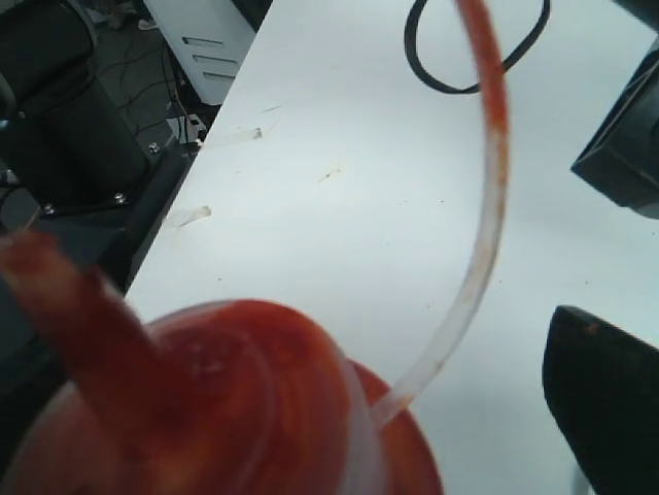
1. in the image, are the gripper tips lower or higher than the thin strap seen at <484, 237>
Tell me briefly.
In the image, the gripper tips appear lower than the thin strap seen at <484, 237>.
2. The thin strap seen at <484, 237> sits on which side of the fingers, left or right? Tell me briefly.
Going by the photo, right.
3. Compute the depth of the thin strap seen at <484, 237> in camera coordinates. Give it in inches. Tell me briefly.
The thin strap seen at <484, 237> sits about 12.4 inches away.
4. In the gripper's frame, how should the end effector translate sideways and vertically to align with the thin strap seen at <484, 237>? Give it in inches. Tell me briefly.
The gripper should go 3.8 inches right and 1.7 inches down.
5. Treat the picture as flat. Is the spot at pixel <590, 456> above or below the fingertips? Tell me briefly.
The spot at pixel <590, 456> appears below the fingertips in the picture.
